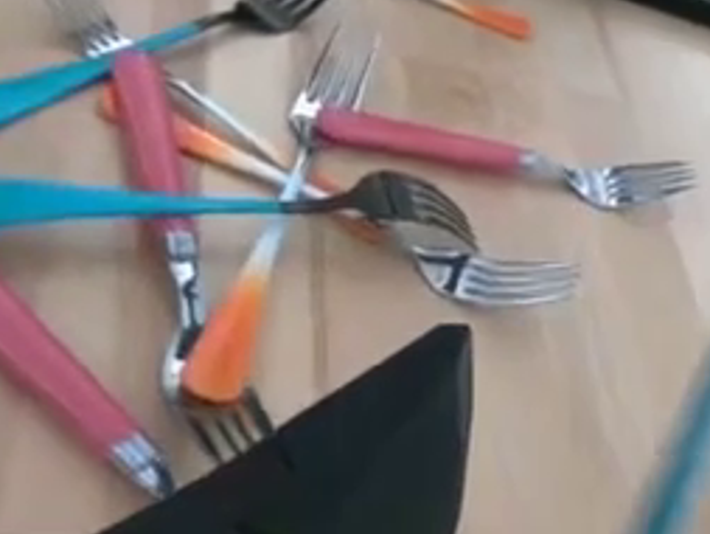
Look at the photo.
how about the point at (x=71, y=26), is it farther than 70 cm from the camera no
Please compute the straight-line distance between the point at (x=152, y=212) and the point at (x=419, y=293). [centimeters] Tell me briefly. The real-world distance between the point at (x=152, y=212) and the point at (x=419, y=293) is approximately 10.3 cm.
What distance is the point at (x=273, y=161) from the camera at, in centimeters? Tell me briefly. The depth of the point at (x=273, y=161) is 37.8 cm.
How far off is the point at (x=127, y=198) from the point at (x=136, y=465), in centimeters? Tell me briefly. The real-world distance between the point at (x=136, y=465) and the point at (x=127, y=198) is approximately 9.1 cm.
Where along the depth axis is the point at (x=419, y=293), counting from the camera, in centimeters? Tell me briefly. In this image, the depth of the point at (x=419, y=293) is roughly 36.6 cm.
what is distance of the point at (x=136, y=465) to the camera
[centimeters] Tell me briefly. The point at (x=136, y=465) sits 28.5 cm from the camera.
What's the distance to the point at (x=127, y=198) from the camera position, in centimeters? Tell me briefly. The estimated depth of the point at (x=127, y=198) from the camera is 32.7 cm.
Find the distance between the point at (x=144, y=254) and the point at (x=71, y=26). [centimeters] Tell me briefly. The real-world distance between the point at (x=144, y=254) and the point at (x=71, y=26) is approximately 11.3 cm.
